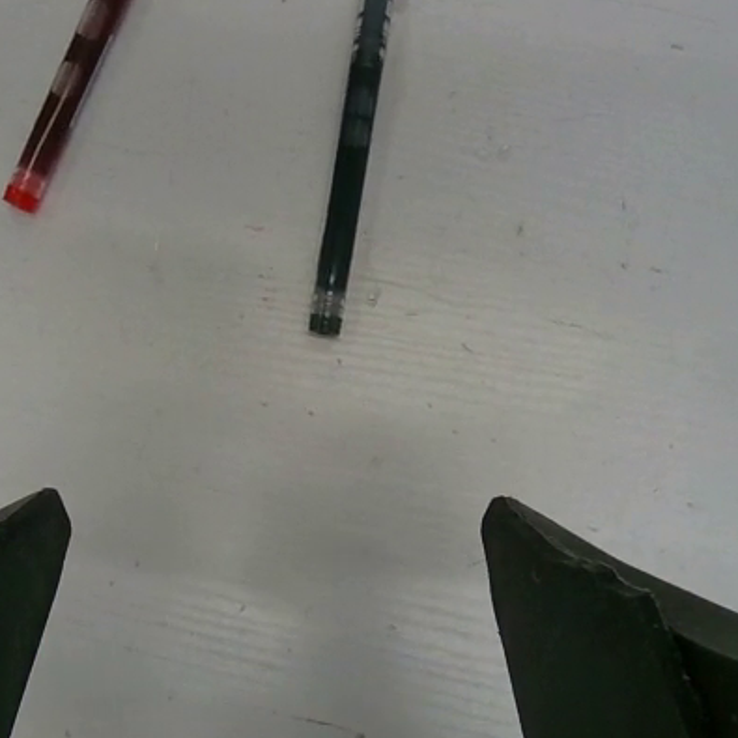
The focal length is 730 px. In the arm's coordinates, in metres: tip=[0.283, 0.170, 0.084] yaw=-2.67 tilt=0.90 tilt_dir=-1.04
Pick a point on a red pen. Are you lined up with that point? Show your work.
Red pen: pixel (70, 96)
Spot straight below the gripper: (298, 491)
Offset right in the image ≈ -0.067 m
Offset up in the image ≈ 0.115 m
Image right, in the arm's axes = (cos(yaw), sin(yaw)) = (cos(-2.67), sin(-2.67)) = (-0.891, -0.454)
Image up, in the arm's axes = (-sin(yaw), cos(yaw)) = (0.454, -0.891)
Move = offset right · image right + offset up · image up = -0.067 · (-0.891, -0.454) + 0.115 · (0.454, -0.891) = (0.112, -0.072) m
Goal = tip + move = (0.283, 0.170) + (0.112, -0.072) = (0.395, 0.098) m
Distance to move = √(0.112² + (-0.072)²) = 0.133 m
Lined up (within 0.02 m)? 0.133 ≥ 0.02, so no
